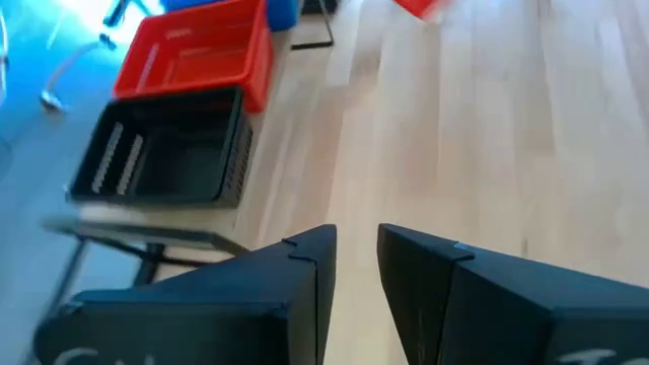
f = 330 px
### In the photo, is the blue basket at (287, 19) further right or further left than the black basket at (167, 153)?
right

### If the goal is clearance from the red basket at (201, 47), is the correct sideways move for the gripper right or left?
right

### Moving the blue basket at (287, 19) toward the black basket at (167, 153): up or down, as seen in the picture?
down

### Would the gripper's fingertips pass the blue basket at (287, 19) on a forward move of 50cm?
yes

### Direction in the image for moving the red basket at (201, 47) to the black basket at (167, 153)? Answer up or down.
down

